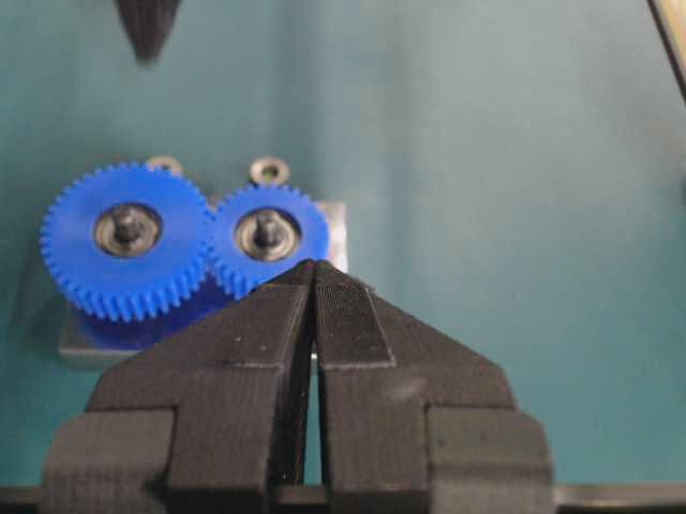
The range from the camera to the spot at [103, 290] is 0.327 metres.
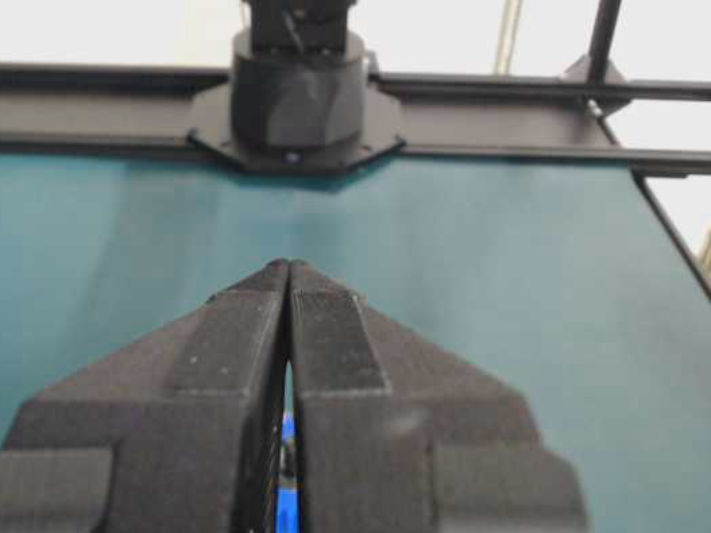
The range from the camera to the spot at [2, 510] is 0.072 metres.
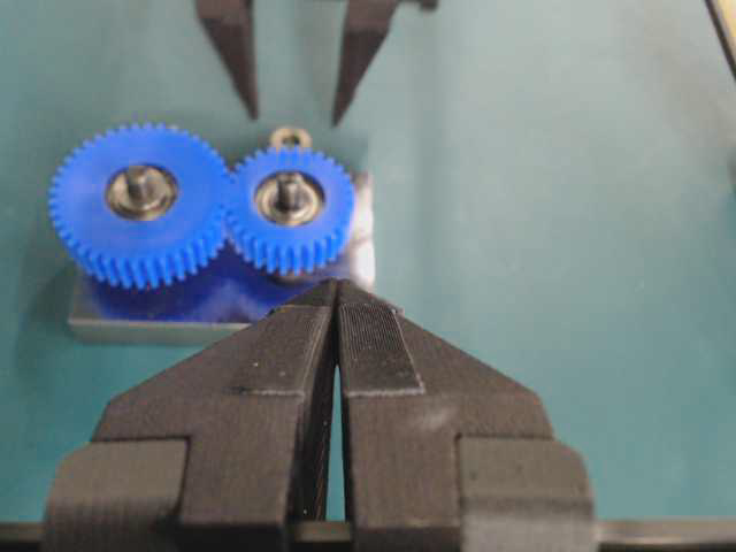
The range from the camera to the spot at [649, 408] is 0.389 metres.
